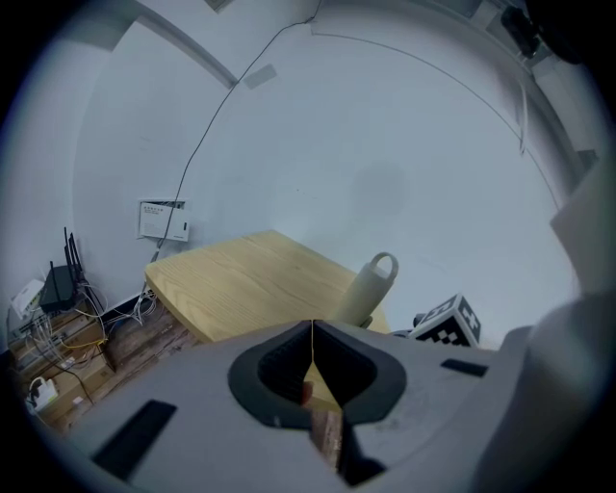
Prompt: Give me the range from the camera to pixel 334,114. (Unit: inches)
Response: 22.4

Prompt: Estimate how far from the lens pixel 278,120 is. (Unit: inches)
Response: 24.9

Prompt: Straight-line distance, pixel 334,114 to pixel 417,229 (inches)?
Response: 27.6

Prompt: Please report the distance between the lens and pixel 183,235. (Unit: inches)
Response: 27.6

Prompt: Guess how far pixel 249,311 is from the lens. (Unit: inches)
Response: 10.1

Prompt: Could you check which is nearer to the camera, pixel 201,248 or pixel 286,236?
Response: pixel 201,248

